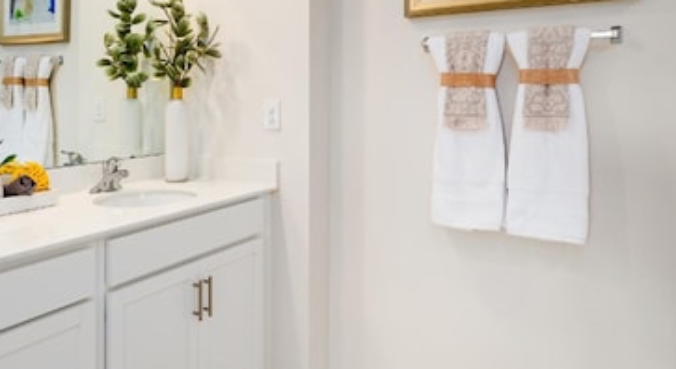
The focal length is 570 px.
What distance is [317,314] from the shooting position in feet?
7.50

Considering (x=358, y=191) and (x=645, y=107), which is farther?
(x=358, y=191)

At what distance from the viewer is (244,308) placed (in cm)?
207

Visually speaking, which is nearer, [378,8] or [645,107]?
[645,107]

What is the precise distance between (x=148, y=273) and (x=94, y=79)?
2.96 ft

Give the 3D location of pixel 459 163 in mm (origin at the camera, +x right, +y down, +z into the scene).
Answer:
(393, -72, 1996)

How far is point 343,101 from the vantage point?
2.28 m

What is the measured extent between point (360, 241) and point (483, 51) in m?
0.83

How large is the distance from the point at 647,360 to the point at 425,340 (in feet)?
2.24

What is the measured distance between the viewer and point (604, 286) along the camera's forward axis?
191 cm

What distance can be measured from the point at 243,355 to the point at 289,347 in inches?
9.6

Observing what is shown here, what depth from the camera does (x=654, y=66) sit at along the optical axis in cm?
180

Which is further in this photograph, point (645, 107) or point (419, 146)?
point (419, 146)

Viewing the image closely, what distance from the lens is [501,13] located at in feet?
6.53

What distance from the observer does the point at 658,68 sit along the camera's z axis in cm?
180

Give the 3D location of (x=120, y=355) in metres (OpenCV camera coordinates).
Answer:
(-0.60, 0.47, 1.51)

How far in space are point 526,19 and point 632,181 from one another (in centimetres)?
60

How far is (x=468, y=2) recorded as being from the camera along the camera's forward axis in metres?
2.00

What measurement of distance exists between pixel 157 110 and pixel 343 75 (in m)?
0.81

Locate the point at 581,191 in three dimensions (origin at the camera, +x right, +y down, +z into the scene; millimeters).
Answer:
(713, 20, 1832)

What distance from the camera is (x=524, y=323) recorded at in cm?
203
